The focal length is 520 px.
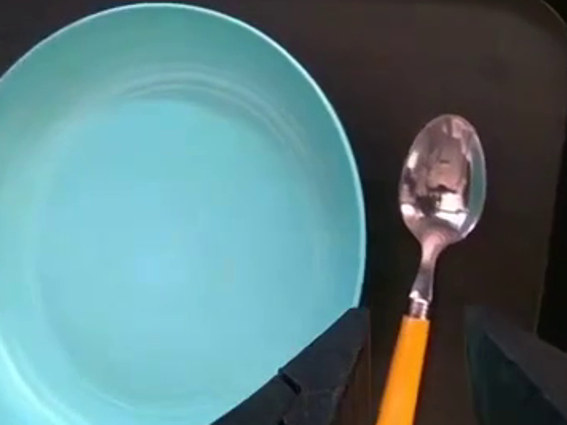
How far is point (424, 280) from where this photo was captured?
25.0 centimetres

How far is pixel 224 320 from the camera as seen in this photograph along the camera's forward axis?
0.289 metres

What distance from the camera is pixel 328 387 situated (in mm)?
68

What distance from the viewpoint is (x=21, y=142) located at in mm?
337

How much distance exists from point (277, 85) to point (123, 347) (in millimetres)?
171

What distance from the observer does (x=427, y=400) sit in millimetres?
247

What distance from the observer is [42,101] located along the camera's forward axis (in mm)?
331

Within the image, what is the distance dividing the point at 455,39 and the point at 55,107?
0.234m

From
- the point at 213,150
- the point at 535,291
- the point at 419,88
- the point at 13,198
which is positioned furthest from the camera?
the point at 13,198

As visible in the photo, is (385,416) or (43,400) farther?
(43,400)

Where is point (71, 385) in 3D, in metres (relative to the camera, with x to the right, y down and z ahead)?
(-0.120, 0.100, 0.316)

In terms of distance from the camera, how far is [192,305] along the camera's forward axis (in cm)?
29.8

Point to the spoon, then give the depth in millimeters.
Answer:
[430, 254], 250 millimeters

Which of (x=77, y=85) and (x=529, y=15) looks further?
(x=77, y=85)

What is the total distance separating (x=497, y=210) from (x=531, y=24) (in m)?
0.097

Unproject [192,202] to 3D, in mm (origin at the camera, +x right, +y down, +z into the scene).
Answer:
(-49, -5, 306)

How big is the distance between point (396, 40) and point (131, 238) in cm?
18.7

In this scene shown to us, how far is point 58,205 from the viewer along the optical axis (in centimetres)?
33.8
